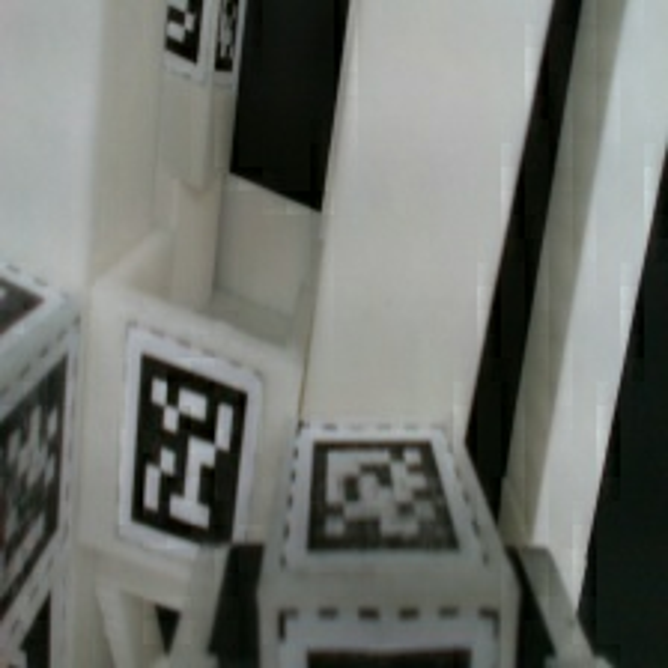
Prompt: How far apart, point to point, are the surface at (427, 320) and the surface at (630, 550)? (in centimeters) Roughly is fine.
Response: 18 cm

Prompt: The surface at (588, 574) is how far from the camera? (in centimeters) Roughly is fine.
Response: 22 cm

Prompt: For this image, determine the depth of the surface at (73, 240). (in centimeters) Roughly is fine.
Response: 9 cm

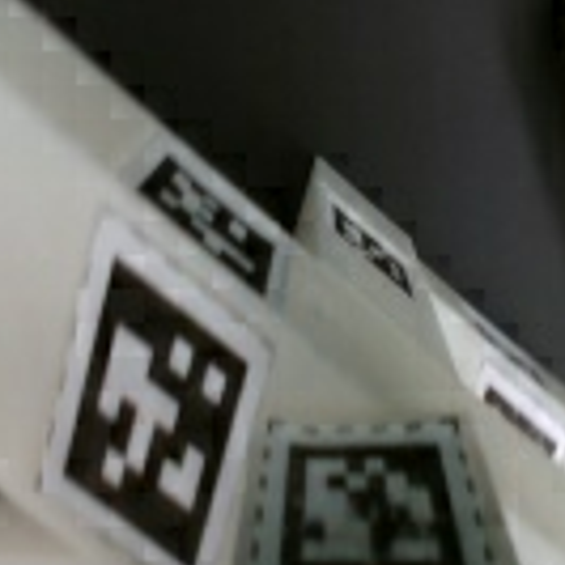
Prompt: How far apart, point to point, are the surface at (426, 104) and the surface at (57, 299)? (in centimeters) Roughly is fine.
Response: 12 cm

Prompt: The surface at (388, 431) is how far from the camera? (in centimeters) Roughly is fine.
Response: 9 cm

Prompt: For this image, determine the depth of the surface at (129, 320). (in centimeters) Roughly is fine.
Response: 9 cm

